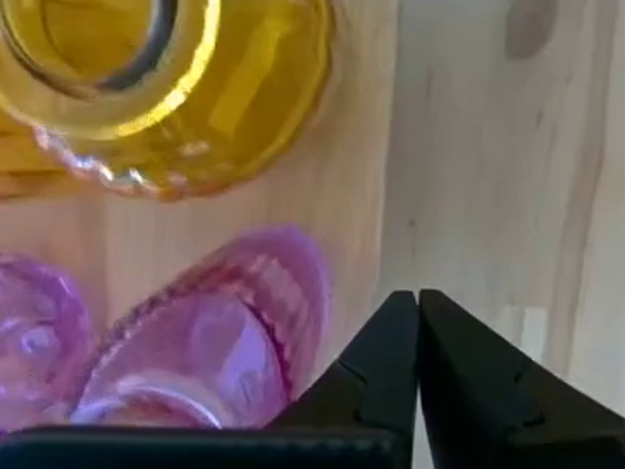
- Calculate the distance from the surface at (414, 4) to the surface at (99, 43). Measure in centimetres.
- About 14.9 centimetres apart.
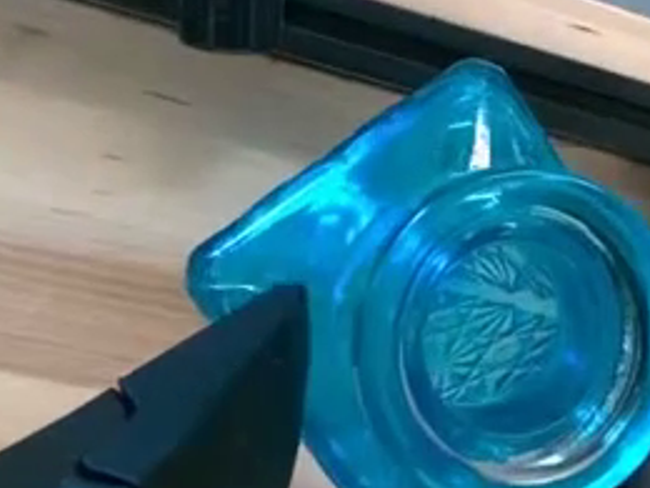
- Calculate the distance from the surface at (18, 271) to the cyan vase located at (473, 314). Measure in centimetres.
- About 14.6 centimetres apart.
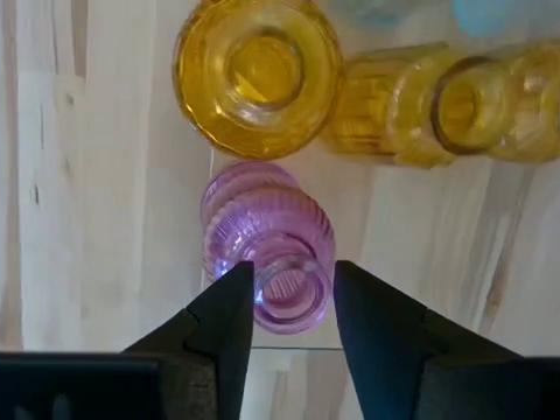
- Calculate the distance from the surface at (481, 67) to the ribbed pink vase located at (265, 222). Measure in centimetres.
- About 9.7 centimetres apart.
